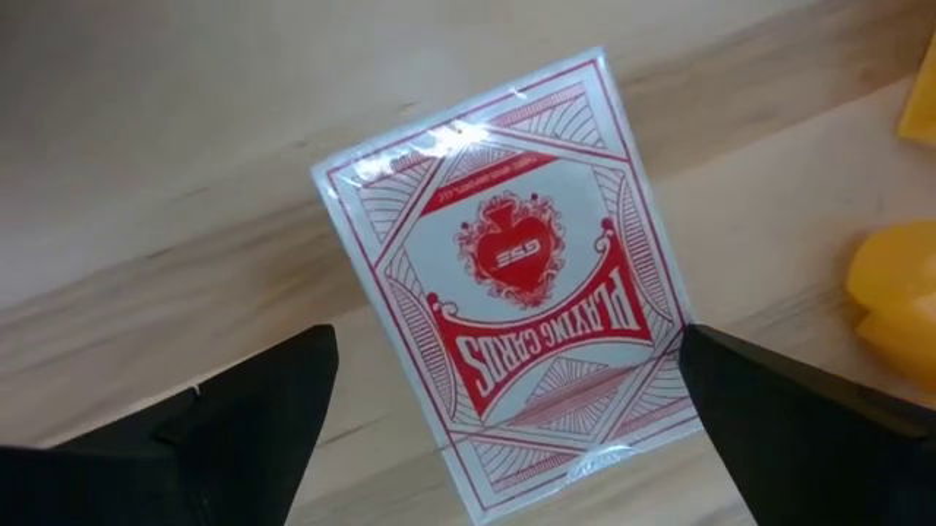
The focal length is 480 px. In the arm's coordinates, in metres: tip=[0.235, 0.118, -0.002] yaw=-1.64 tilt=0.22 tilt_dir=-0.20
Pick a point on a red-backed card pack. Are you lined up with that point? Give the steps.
Red-backed card pack: pixel (511, 278)
Where the gripper would land: (509, 335)
Offset right in the image ≈ 0.000 m
Offset up in the image ≈ 0.015 m
Image right, in the arm's axes = (cos(yaw), sin(yaw)) = (cos(-1.64), sin(-1.64)) = (-0.069, -0.998)
Image up, in the arm's axes = (-sin(yaw), cos(yaw)) = (0.998, -0.069)
Move = offset right · image right + offset up · image up = 0.000 · (-0.069, -0.998) + 0.015 · (0.998, -0.069) = (0.015, -0.001) m
Target = tip + move = (0.235, 0.118) + (0.015, -0.001) = (0.250, 0.117) m
Distance to move = √(0.015² + (-0.001)²) = 0.015 m
Lined up (within 0.02 m)? 0.015 < 0.02, so yes
